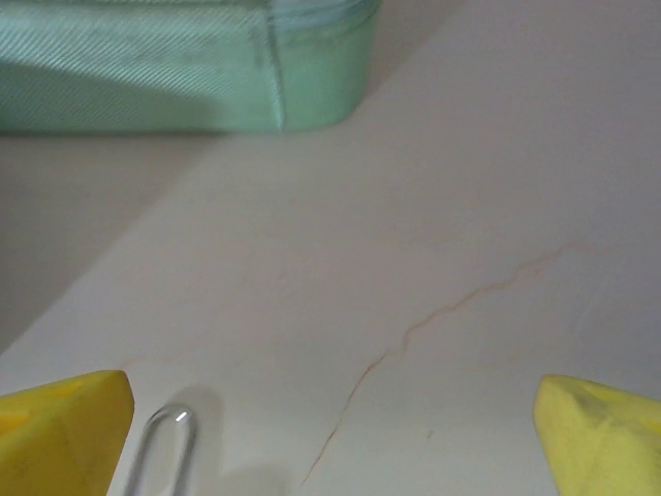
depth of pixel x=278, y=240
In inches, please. Close to 8.5 inches.
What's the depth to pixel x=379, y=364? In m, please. Close to 0.202 metres.
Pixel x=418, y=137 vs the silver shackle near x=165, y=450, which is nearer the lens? The silver shackle near x=165, y=450 is nearer the lens.
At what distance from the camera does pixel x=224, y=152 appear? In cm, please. Around 22.4 centimetres.
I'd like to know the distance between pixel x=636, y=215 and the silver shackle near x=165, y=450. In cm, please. Somewhere around 28.1 centimetres.
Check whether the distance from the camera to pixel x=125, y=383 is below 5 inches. yes
